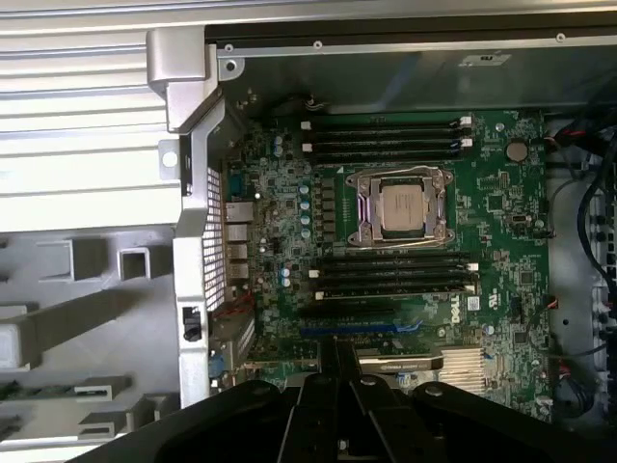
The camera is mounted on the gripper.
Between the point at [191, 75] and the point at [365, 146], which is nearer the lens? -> The point at [191, 75].
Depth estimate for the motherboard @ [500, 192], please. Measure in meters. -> 0.360m.
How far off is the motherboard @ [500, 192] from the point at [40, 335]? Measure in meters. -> 0.400m.
